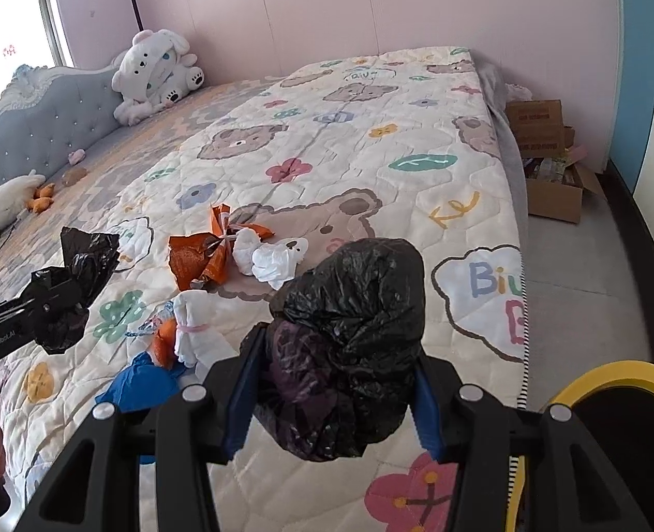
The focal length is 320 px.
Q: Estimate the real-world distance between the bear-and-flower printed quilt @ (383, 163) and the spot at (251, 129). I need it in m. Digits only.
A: 0.453
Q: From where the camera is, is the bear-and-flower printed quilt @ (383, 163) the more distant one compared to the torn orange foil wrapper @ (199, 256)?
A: Yes
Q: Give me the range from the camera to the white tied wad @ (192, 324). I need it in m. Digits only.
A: 0.246
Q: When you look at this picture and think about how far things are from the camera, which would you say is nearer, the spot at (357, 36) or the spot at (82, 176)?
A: spot at (82, 176)
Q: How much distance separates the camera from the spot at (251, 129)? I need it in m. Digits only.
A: 0.769
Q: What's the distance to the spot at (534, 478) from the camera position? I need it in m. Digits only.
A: 0.052
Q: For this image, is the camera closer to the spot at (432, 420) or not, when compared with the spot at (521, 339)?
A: Yes
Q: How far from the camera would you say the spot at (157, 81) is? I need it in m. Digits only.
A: 1.592
